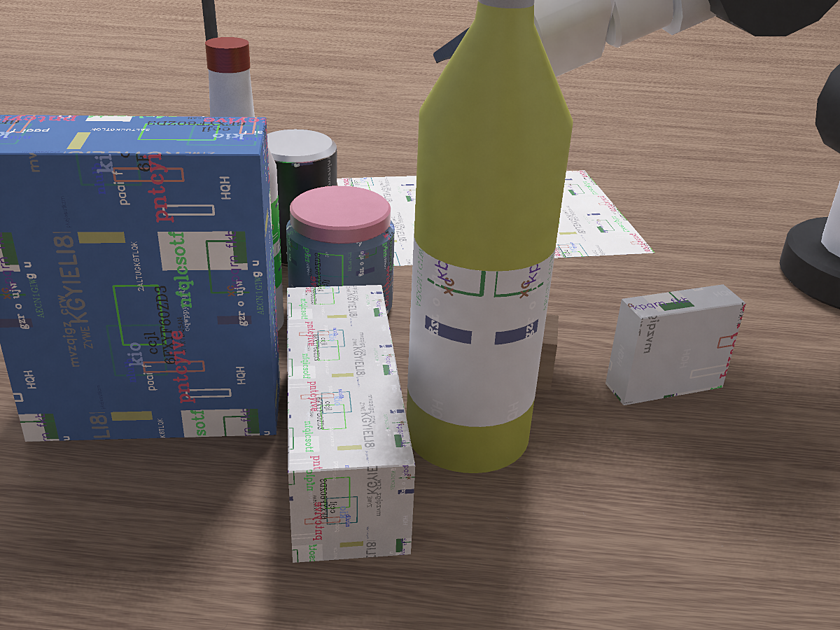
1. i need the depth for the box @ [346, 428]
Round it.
The depth is 51 centimeters.
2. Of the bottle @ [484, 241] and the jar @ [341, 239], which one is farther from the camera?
It would be the jar.
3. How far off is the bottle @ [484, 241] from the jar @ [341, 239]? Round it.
About 21 centimeters.
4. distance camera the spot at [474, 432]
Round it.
Close to 57 centimeters.
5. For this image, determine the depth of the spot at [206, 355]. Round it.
Around 57 centimeters.
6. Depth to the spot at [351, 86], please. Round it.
That's 128 centimeters.
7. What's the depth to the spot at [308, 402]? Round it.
It's about 53 centimeters away.
